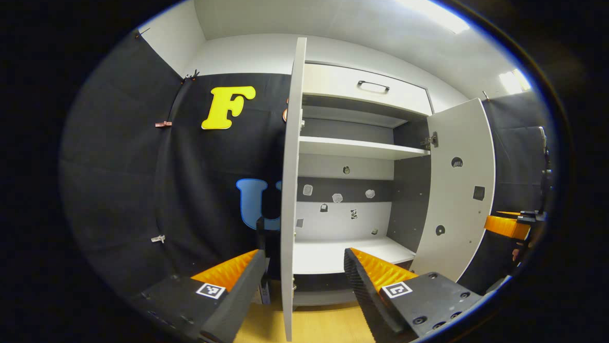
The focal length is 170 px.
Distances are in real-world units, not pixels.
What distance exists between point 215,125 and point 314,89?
1.837 ft

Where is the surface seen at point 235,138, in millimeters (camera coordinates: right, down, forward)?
(-311, -168, 687)

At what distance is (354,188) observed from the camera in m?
0.707

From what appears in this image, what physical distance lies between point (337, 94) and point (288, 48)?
2.789ft

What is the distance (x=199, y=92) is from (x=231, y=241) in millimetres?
869

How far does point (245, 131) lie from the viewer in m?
0.697

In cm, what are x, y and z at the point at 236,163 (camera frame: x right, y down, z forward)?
(-30.0, -4.2, 68.6)

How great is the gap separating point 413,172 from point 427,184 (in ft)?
0.343

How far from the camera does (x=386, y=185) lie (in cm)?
71.0

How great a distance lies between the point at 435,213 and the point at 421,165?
0.211 m

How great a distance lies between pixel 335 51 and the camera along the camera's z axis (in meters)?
0.956

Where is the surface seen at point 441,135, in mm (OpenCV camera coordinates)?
(436, -133, 381)

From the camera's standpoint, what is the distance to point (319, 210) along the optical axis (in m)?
0.699

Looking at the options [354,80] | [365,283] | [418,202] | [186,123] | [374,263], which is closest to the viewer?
[365,283]

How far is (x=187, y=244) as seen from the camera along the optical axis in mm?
602

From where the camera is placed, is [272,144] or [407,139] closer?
[407,139]

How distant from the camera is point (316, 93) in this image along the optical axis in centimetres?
32.4

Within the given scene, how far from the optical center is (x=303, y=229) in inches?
27.32

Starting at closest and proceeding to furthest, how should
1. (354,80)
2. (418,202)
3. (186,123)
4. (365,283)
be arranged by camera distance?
(365,283)
(354,80)
(418,202)
(186,123)

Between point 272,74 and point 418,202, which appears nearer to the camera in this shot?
point 418,202

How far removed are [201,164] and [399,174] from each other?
897 mm

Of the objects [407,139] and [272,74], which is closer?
[407,139]

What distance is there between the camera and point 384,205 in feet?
2.320
